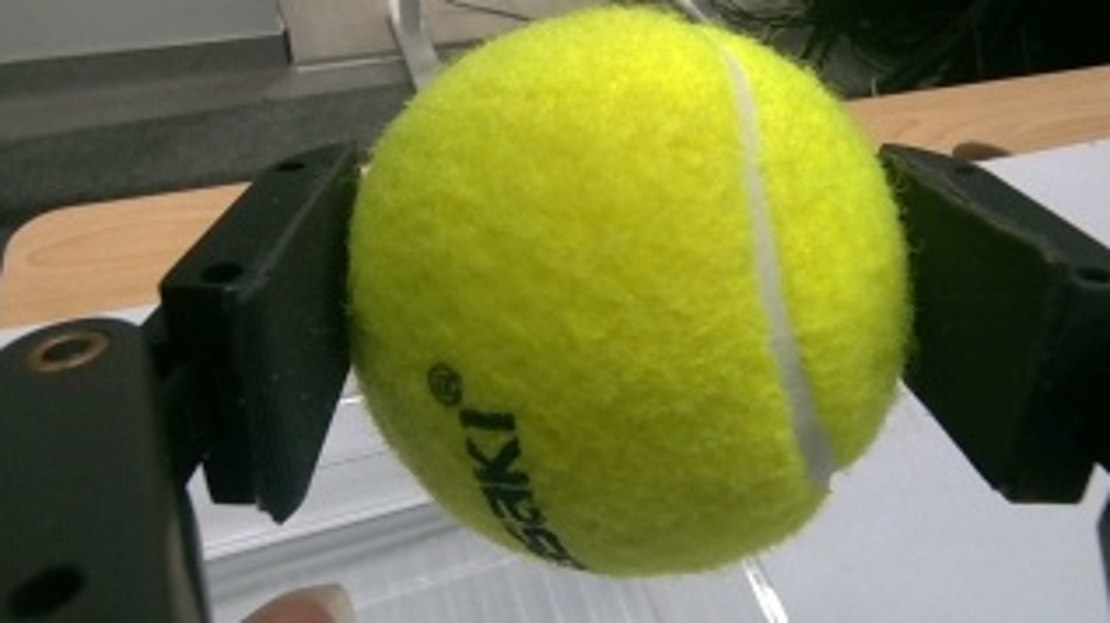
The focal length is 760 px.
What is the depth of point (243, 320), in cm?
7.5
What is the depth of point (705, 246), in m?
0.074
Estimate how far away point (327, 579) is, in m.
0.234
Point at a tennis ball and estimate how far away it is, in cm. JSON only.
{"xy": [632, 257], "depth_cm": 7.3}
